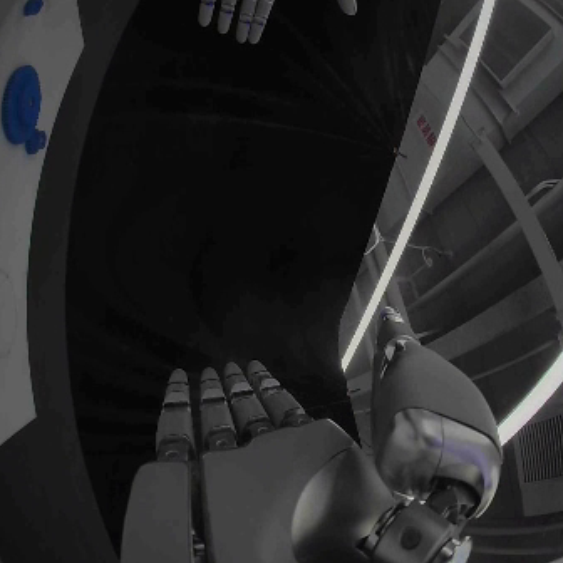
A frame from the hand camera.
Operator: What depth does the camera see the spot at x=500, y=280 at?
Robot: The depth is 1.910m.
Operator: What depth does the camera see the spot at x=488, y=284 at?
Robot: The depth is 2.039m.
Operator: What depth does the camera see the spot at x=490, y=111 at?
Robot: The depth is 1.338m.
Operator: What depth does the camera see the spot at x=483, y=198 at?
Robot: The depth is 1.872m.
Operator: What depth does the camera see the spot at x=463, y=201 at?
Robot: The depth is 2.096m.
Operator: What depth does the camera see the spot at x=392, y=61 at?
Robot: The depth is 0.833m.
